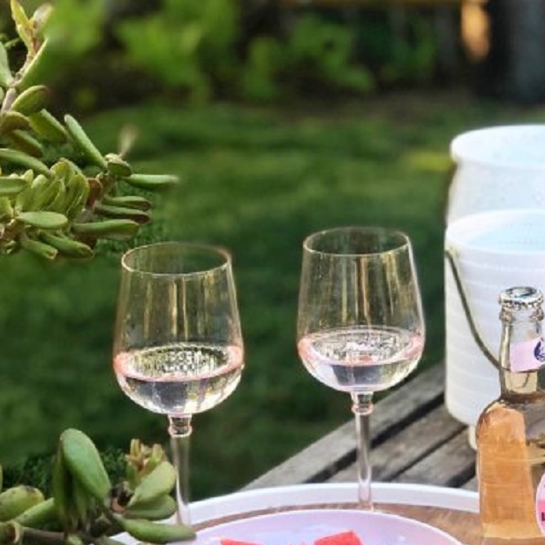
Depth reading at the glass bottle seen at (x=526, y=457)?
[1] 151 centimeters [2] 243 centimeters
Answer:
1
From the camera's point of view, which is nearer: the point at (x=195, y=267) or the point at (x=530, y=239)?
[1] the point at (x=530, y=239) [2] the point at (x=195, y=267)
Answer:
2
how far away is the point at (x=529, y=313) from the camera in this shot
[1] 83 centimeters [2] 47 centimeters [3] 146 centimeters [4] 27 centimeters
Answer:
3
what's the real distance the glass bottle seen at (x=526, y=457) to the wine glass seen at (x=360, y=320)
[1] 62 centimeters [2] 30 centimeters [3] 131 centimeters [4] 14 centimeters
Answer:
4
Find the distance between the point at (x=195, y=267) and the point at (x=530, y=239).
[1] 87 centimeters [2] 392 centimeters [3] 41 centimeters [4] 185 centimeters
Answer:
3
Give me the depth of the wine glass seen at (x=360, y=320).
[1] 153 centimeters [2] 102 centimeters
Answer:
1
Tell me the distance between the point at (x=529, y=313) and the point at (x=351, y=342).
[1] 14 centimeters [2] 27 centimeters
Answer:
1
